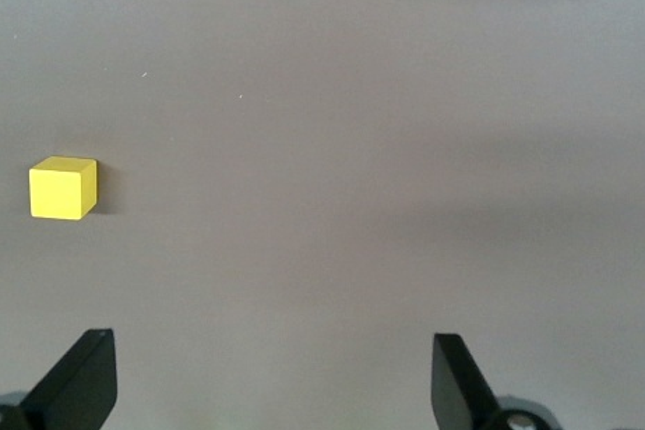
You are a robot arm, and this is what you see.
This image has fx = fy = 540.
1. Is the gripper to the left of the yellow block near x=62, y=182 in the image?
no
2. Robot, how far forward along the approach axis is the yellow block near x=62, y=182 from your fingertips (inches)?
14.2 in
